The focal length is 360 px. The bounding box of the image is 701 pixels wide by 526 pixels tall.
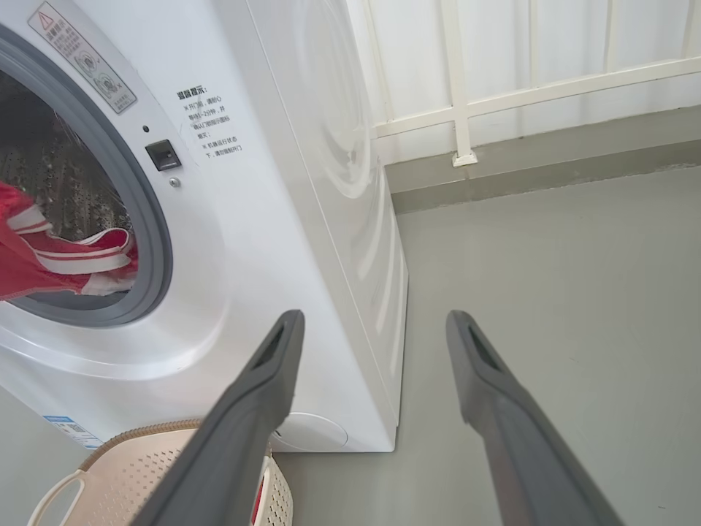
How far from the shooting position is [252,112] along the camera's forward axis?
0.819ft

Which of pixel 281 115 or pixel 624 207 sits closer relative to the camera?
pixel 281 115

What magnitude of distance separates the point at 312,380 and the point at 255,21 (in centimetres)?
33.2

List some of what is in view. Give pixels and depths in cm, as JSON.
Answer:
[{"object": "drum", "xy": [42, 161], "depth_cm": 63.4}]

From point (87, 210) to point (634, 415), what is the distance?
37.26 inches

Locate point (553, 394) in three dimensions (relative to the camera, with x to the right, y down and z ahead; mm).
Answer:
(300, 195, 504)

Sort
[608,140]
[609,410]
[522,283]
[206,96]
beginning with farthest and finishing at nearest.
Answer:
[608,140] > [522,283] > [609,410] > [206,96]

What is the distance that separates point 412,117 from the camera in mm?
1119

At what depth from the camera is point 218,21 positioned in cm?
22.5

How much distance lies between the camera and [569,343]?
22.38 inches

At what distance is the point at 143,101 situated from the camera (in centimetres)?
27.3

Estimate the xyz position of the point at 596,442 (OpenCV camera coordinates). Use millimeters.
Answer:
(320, 233, 432)

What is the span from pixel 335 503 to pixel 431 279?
19.80 inches

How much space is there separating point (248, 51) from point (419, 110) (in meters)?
0.98

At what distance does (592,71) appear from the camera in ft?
3.30

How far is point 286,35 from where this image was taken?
31.1 centimetres

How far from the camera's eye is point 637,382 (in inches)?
18.88

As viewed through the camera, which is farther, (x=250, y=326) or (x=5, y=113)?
(x=5, y=113)
